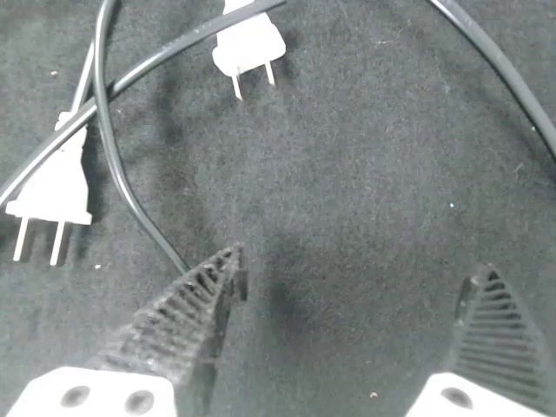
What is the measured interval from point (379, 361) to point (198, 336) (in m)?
0.072

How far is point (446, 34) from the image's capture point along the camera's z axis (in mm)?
144

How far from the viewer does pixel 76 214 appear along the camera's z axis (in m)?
0.130

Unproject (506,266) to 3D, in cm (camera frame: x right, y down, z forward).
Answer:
(8.0, 2.2, 13.6)

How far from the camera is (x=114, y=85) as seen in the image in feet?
0.462

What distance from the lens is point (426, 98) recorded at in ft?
0.467

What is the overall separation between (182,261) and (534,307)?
12.1cm

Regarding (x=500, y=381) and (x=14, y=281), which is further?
(x=14, y=281)

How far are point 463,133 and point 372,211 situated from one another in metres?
0.043

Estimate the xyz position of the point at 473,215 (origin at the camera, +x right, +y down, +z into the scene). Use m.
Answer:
(0.070, 0.004, 0.138)

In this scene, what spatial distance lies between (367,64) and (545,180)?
7.5 centimetres

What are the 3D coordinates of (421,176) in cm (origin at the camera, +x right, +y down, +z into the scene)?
(5.3, -0.9, 14.0)

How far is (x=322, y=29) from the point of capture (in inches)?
5.72

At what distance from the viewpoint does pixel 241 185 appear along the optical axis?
0.459ft

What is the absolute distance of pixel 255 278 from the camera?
0.136 meters

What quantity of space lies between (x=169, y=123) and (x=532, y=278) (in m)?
0.138

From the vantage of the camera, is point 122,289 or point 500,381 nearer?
point 500,381

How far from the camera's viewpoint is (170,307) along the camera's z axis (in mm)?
97

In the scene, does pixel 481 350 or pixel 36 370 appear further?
pixel 36 370

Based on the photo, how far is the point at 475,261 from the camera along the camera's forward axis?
0.136 meters

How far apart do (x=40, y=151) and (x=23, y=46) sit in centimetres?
4.3
